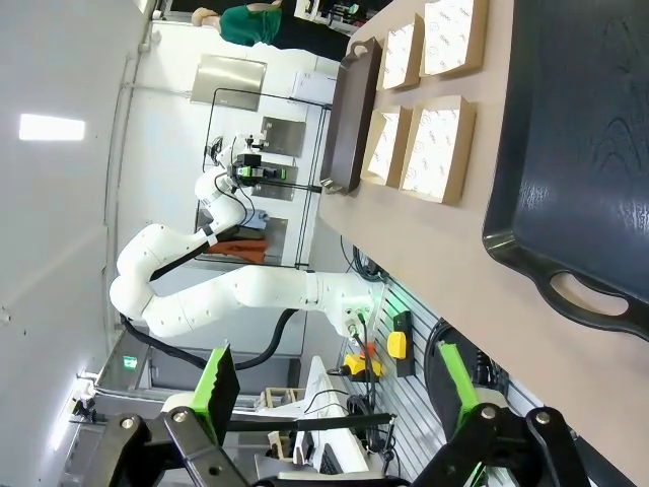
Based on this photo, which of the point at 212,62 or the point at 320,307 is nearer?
the point at 320,307

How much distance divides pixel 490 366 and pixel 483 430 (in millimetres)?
491

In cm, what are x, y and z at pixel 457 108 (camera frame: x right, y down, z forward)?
(16.7, -18.7, 43.4)

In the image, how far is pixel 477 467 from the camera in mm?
72

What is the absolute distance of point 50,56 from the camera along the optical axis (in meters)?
1.738

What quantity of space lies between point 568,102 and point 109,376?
4.877 m

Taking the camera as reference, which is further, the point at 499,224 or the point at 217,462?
the point at 499,224

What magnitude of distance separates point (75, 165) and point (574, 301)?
11.424ft

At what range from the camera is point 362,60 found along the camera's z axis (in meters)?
0.867

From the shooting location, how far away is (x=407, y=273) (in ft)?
1.865

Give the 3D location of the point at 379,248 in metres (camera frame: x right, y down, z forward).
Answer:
(0.094, -0.007, 0.679)

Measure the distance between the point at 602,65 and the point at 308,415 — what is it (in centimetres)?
118.0

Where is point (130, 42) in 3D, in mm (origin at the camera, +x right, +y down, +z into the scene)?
(-2154, -2271, 3118)

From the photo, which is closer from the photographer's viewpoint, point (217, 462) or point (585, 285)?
point (217, 462)

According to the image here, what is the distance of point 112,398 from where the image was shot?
3259 millimetres

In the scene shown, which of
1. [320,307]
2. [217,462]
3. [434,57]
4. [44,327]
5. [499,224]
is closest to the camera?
[217,462]

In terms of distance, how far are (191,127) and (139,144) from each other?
0.650 meters

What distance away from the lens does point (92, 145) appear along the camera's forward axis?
9.561 ft

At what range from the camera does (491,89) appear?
397 millimetres

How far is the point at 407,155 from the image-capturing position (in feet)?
1.844

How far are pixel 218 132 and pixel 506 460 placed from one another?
433.1 cm

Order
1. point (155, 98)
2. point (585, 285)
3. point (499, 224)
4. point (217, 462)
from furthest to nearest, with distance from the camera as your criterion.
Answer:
point (155, 98) > point (499, 224) > point (585, 285) > point (217, 462)

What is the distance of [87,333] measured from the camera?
3297 mm
